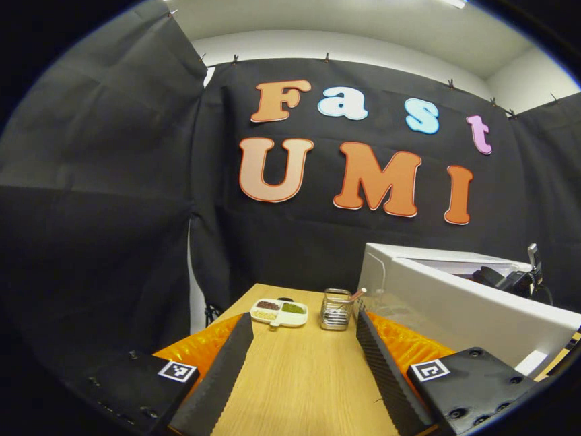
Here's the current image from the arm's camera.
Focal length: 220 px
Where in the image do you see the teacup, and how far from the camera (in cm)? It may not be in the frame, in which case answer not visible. not visible
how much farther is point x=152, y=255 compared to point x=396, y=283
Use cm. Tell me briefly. By about 37.5cm.
